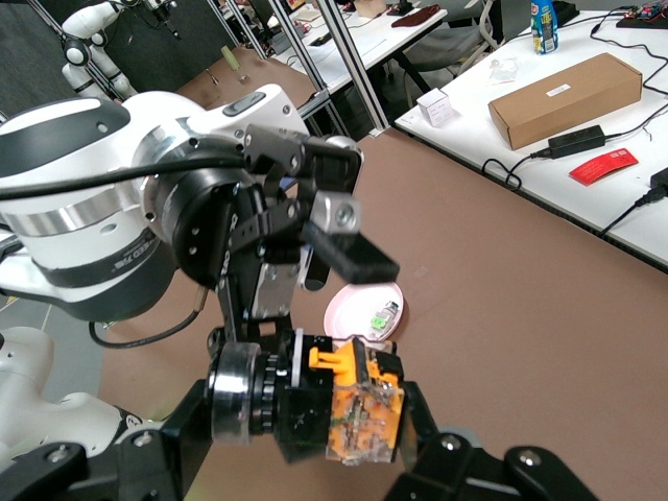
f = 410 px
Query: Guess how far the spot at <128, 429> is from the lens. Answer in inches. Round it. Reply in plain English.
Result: The spot at <128, 429> appears at a camera distance of 31 in.
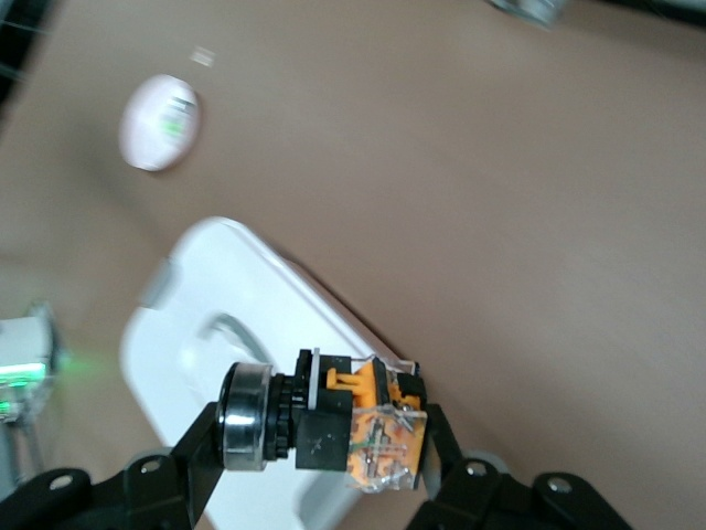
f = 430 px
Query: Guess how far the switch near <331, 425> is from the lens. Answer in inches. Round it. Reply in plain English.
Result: The switch near <331, 425> appears at a camera distance of 5 in.
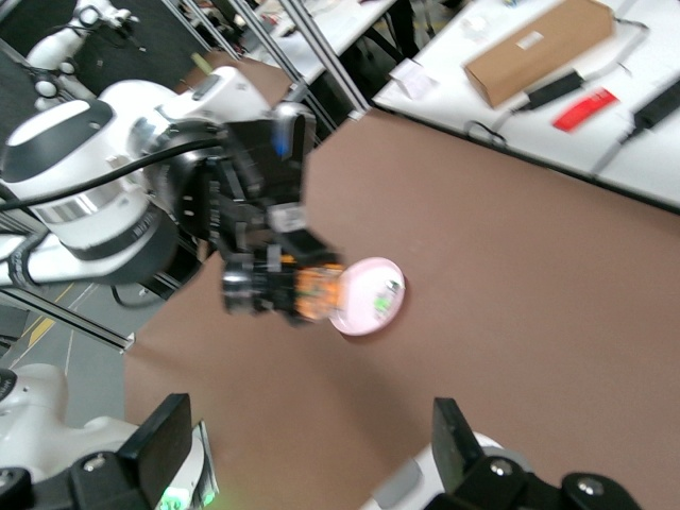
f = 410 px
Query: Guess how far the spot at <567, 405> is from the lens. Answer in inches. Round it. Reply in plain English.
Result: The spot at <567, 405> appears at a camera distance of 22 in.
